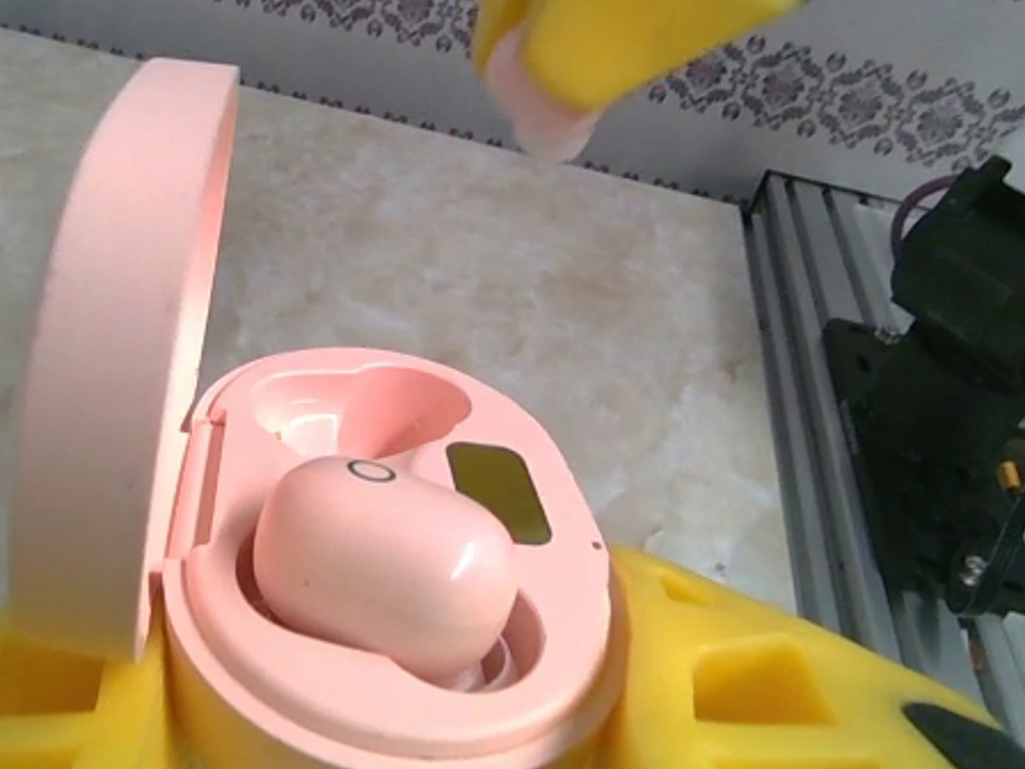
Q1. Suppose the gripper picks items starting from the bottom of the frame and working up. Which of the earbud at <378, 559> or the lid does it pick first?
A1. The earbud.

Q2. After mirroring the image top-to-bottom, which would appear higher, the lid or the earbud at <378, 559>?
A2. The earbud.

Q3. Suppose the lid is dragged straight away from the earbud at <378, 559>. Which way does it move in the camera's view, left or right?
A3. Left.

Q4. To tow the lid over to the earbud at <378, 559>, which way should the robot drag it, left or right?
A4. Right.

